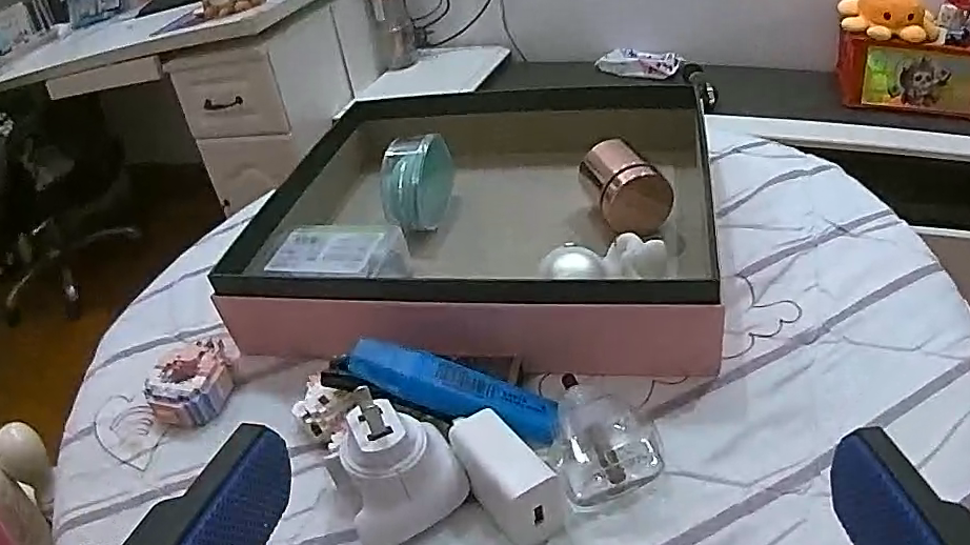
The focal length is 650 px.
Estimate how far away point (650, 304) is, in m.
0.296
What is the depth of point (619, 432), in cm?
28.1
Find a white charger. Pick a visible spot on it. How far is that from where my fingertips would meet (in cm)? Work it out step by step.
Where the fingertips would meet: pixel (561, 428), depth ≈ 12.9 cm
White charger: pixel (518, 490), depth ≈ 23.2 cm
Ahead = object depth − fingertip depth = 23.2 − 12.9 = 10.3 cm
Right of the fingertips ≈ -1.5 cm
Down from the fingertips ≈ 5.4 cm
Total distance = √(ahead² + right² + down²) = √(10.3² + (-1.5)² + 5.4²) = 11.7 cm
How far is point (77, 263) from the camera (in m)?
1.802
